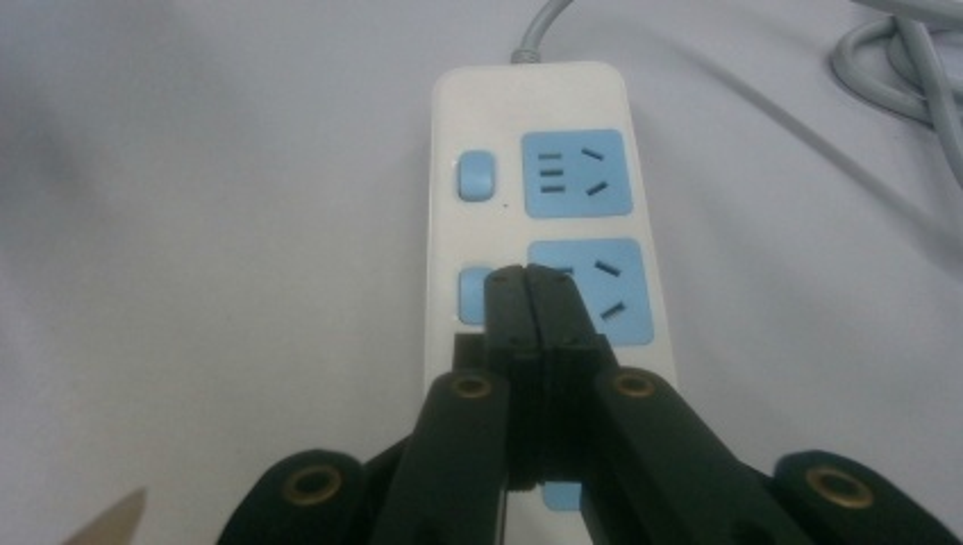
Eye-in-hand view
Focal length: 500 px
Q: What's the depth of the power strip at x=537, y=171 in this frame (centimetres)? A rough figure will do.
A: 16 cm
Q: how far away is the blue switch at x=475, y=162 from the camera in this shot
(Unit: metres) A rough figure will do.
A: 0.16 m
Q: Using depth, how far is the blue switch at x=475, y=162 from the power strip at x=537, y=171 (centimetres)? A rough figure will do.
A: 2 cm
